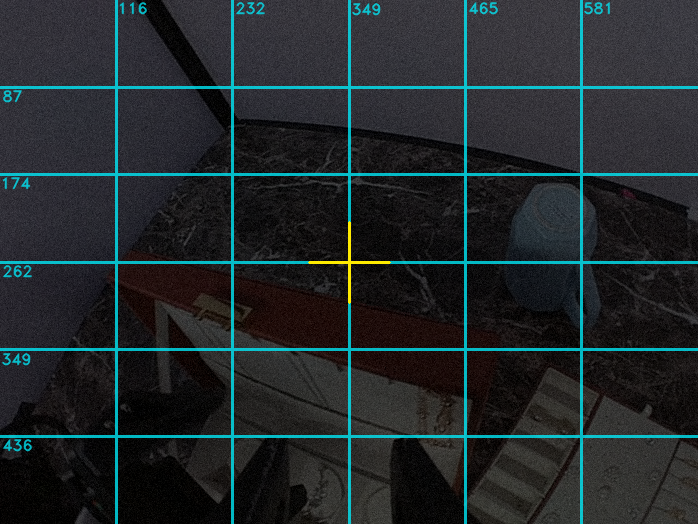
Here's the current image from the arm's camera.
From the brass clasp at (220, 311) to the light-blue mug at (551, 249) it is 9 inches.
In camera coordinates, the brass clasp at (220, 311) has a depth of 6 inches.
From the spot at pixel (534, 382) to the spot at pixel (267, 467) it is 12 inches.
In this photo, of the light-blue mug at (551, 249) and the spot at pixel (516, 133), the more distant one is the spot at pixel (516, 133).
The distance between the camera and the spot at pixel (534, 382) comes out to 12 inches.
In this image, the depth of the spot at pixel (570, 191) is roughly 10 inches.
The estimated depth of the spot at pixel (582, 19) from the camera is 10 inches.
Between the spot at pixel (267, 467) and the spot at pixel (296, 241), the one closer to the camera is the spot at pixel (267, 467).
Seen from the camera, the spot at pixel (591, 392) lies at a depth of 10 inches.
